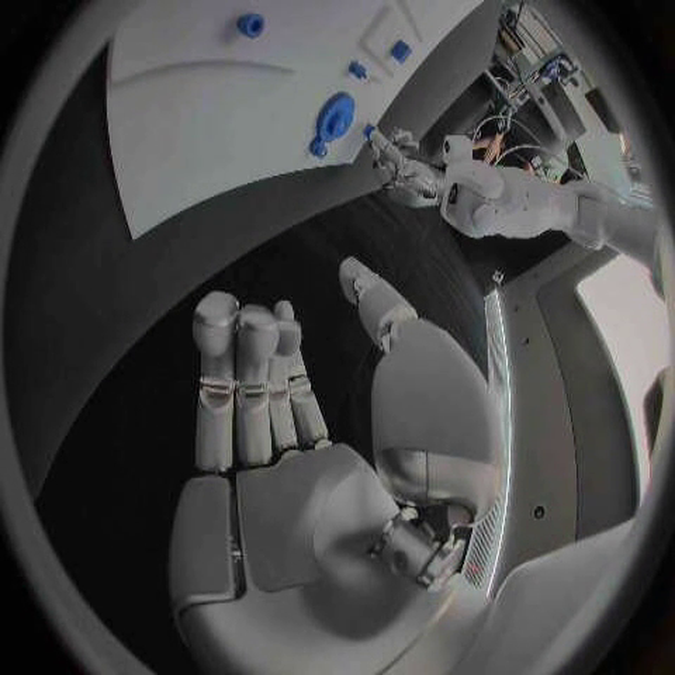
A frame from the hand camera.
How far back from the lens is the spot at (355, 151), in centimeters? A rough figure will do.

30

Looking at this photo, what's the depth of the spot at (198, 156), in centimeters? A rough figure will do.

11

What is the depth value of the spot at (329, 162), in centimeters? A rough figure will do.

28

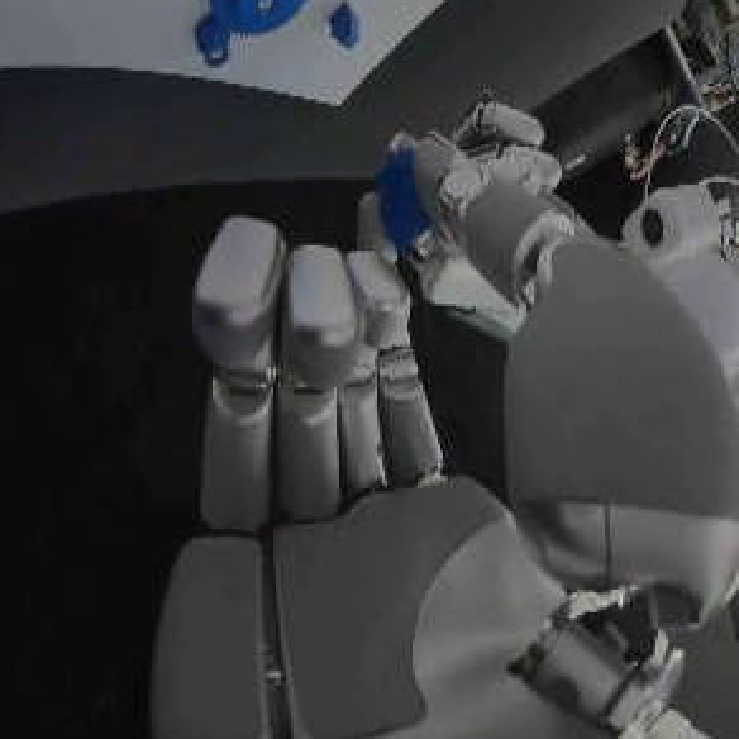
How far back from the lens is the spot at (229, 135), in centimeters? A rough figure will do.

28

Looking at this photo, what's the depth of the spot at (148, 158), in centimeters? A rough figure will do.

25

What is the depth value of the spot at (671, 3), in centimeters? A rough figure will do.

25

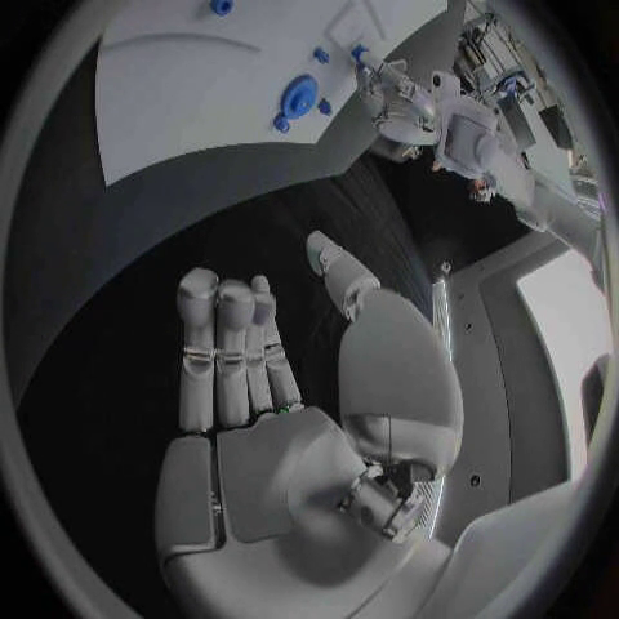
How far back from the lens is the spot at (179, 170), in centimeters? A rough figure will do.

16

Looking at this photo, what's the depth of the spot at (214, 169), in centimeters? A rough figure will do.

20

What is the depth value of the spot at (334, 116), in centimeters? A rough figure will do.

28

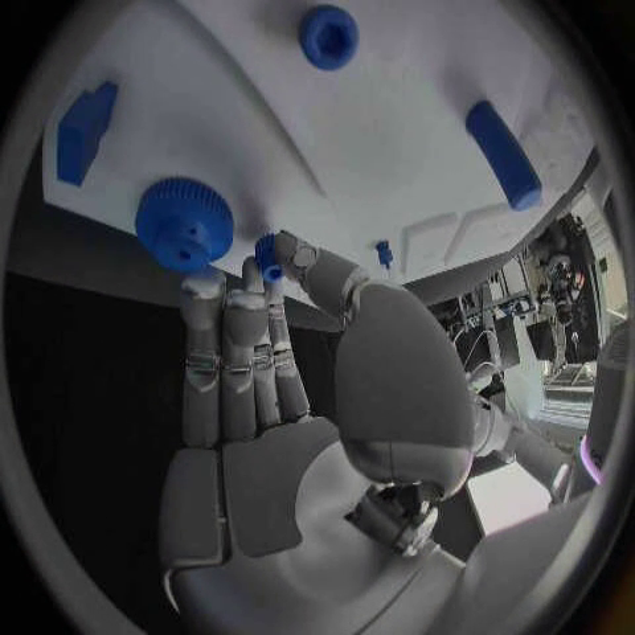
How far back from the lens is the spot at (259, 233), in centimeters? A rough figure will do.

12

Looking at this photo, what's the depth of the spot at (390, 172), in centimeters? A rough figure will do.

8

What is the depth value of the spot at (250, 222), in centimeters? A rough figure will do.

11

